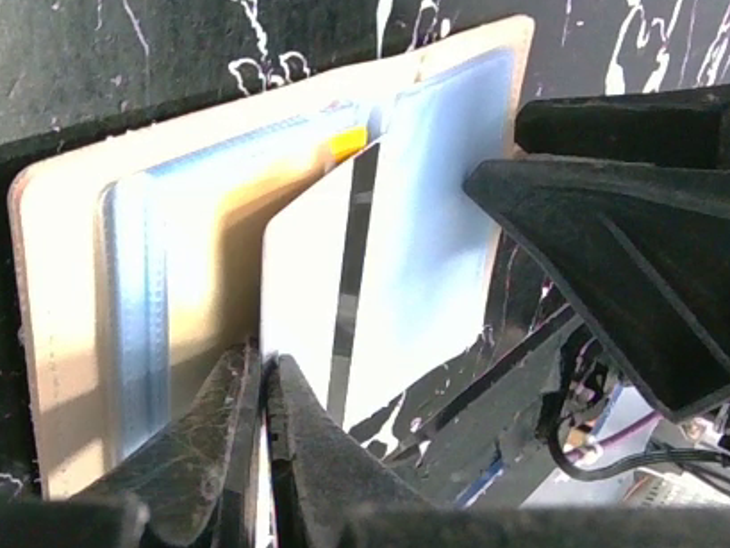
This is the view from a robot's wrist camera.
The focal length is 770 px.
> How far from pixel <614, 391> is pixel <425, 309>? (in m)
Around 0.271 m.
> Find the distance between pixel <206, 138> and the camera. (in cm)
Around 13.3 cm.
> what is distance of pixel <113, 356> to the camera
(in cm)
Around 13.2 cm.
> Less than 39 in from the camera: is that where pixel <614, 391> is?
Yes.
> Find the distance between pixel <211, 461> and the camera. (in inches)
Around 3.5 in.
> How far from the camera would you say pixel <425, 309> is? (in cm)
Around 22.7 cm.
